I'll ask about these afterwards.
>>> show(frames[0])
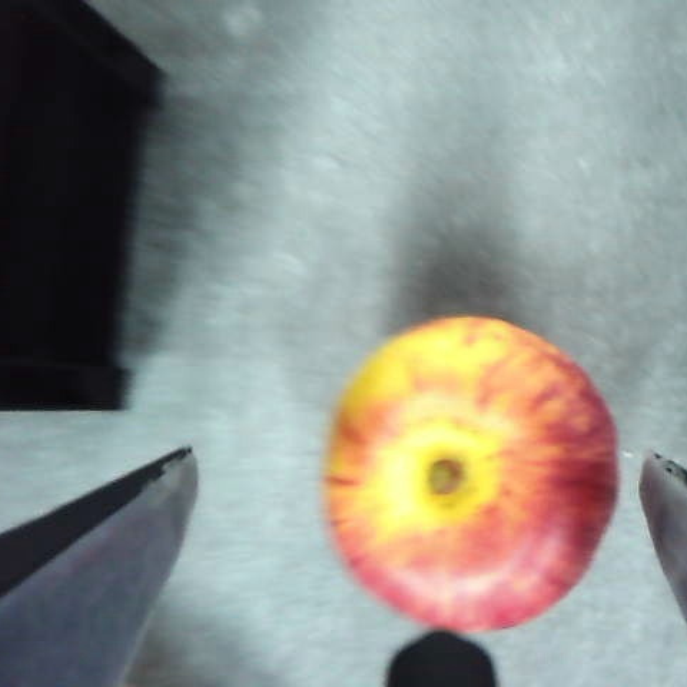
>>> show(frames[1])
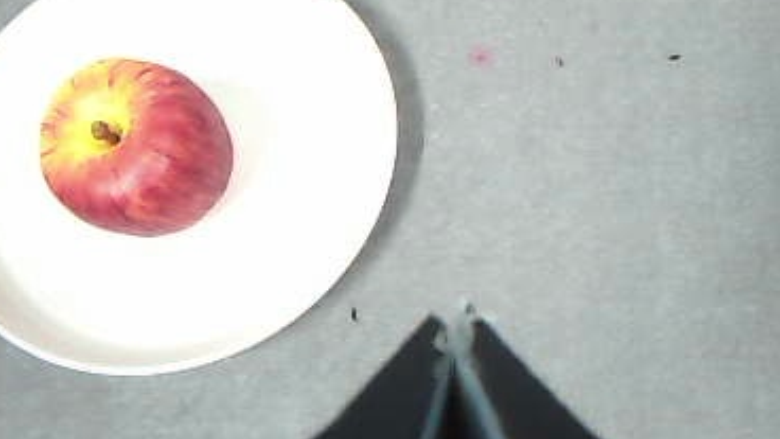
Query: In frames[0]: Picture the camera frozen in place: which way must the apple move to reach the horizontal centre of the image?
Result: left
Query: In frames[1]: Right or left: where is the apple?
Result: left
